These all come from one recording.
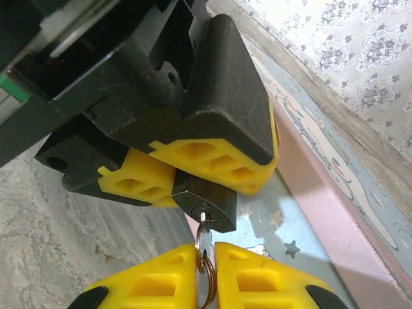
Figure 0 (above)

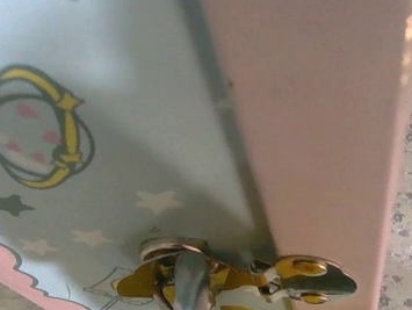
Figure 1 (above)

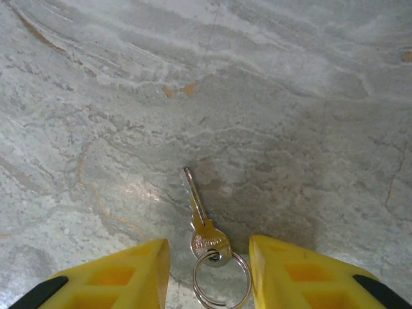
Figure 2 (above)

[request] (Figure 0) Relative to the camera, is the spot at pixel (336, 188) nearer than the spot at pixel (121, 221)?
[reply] yes
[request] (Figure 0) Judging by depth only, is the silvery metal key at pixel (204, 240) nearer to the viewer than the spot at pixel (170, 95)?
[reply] no
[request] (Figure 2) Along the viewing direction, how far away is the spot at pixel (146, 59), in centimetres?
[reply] 8.8cm
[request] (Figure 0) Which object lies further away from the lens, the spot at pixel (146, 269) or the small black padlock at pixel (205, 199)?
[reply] the small black padlock at pixel (205, 199)
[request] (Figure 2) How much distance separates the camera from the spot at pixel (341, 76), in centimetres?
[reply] 7.7cm
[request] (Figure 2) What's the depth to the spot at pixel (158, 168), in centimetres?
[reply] 9.5cm
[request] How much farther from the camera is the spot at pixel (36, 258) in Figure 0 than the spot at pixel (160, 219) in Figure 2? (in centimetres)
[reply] 3.2cm
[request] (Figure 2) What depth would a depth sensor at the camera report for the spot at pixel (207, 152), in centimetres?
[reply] 9.0cm
